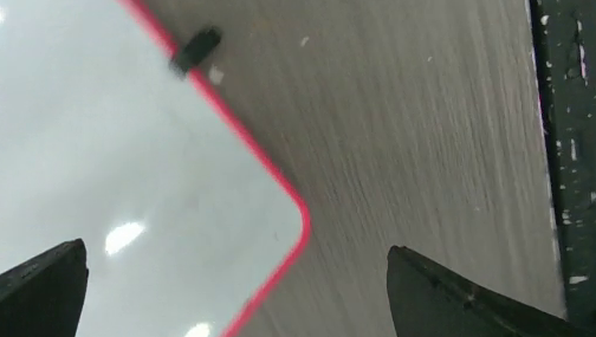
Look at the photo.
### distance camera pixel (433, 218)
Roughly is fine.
Roughly 38 cm

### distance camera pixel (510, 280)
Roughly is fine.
Roughly 40 cm

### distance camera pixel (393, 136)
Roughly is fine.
Roughly 36 cm

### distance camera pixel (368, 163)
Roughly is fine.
Roughly 37 cm

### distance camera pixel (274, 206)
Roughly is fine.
Roughly 34 cm

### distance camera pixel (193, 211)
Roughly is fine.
Roughly 31 cm

